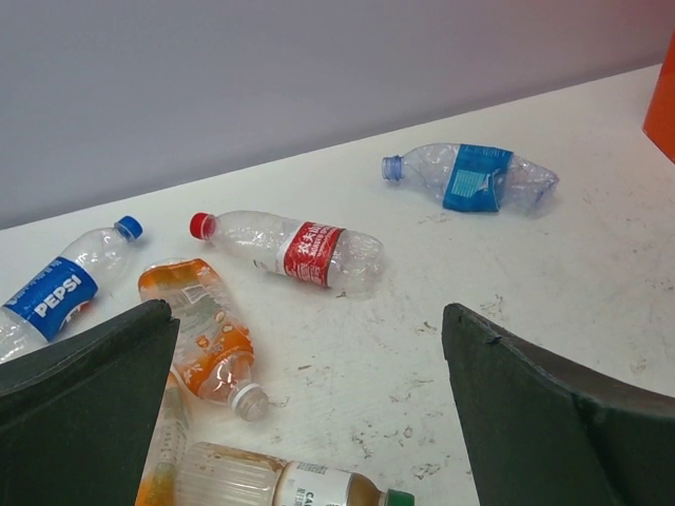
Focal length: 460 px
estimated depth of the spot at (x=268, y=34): 0.568 meters.
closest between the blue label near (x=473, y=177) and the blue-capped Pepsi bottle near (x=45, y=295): The blue-capped Pepsi bottle.
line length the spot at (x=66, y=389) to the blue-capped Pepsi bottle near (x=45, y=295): 0.453 meters.
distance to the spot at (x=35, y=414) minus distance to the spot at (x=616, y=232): -0.430 meters.
